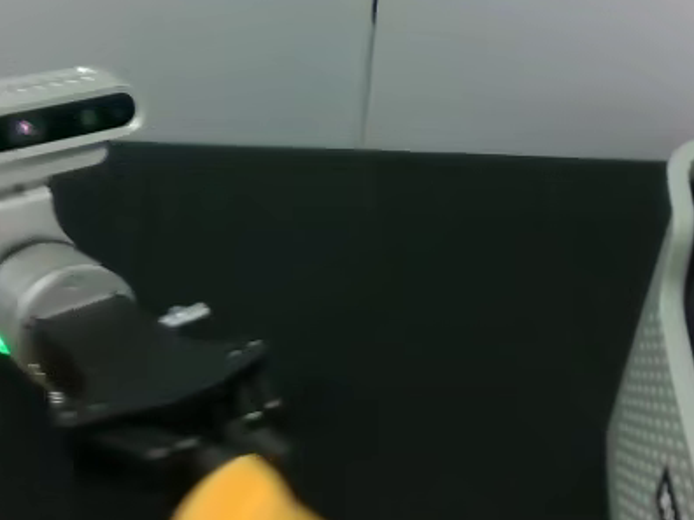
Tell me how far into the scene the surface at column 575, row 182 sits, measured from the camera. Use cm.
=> 81 cm.
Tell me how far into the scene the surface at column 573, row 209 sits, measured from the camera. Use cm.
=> 79 cm.
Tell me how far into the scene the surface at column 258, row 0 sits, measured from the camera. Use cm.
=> 75 cm.
